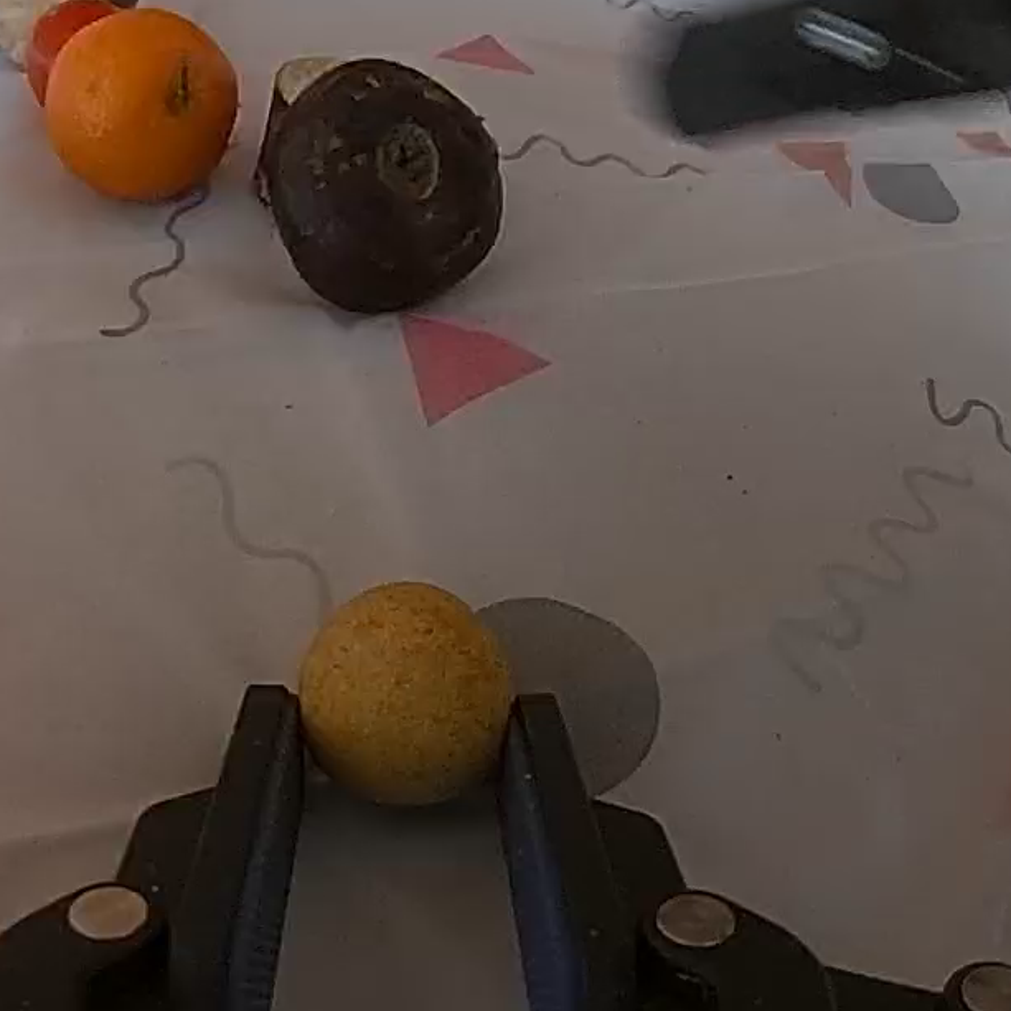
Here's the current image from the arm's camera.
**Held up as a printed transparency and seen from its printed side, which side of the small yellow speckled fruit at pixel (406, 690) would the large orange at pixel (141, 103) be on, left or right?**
left

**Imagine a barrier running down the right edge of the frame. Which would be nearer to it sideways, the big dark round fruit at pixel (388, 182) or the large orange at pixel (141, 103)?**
the big dark round fruit

